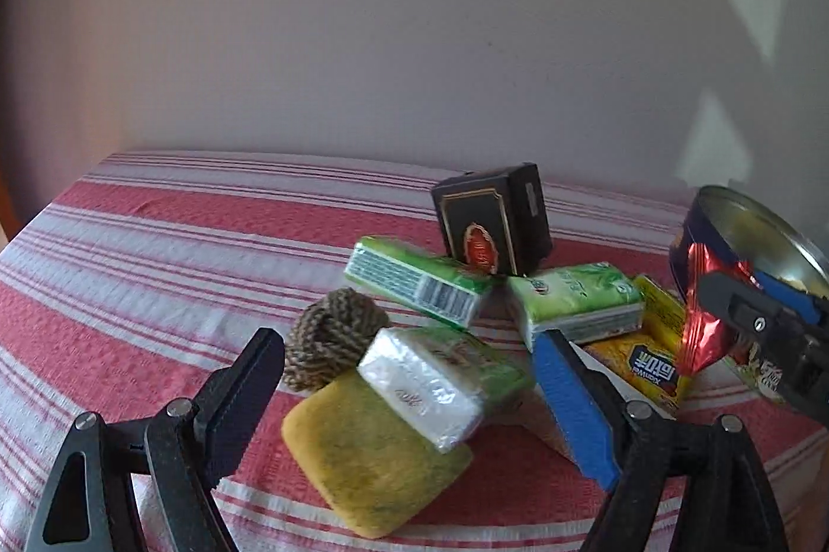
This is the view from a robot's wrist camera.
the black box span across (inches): 3
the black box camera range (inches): 8
